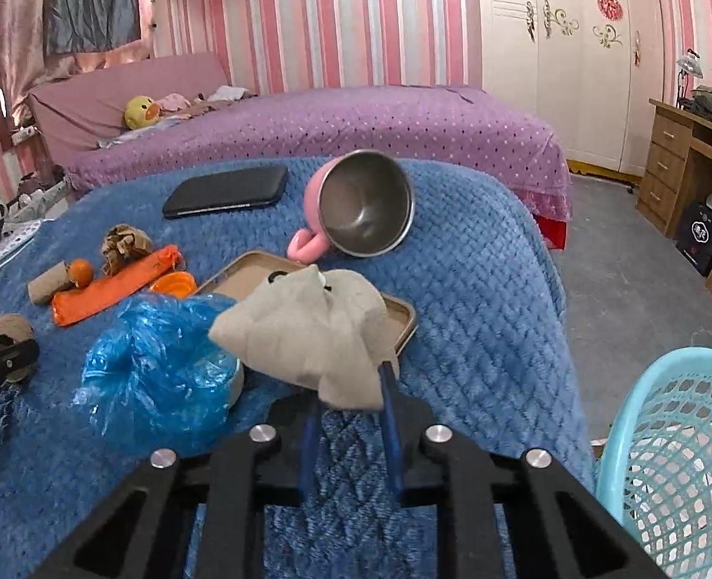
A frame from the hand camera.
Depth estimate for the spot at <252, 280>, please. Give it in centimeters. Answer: About 23.3 cm from the camera.
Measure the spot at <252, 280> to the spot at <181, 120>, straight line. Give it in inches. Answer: About 77.8 in apart.
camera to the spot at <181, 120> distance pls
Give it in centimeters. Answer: That's 161.8 cm.
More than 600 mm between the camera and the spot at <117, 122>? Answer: Yep.
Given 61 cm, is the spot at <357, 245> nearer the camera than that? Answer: Yep.
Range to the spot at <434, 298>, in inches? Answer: It's 7.9 in away.
